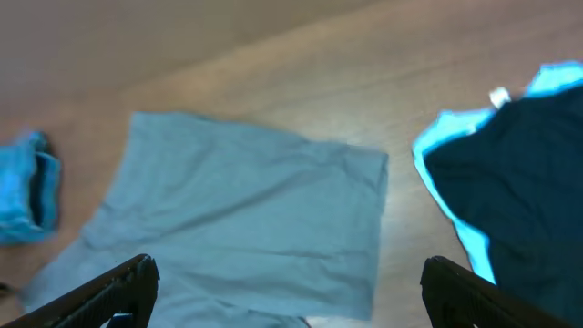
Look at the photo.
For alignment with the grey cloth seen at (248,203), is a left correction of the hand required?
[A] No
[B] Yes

[B] Yes

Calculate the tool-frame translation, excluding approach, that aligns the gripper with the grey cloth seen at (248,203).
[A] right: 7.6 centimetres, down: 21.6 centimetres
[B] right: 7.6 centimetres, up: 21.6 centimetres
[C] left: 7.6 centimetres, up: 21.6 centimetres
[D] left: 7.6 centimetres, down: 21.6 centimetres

[D] left: 7.6 centimetres, down: 21.6 centimetres

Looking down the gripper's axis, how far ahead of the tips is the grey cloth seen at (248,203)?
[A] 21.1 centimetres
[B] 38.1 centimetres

[B] 38.1 centimetres

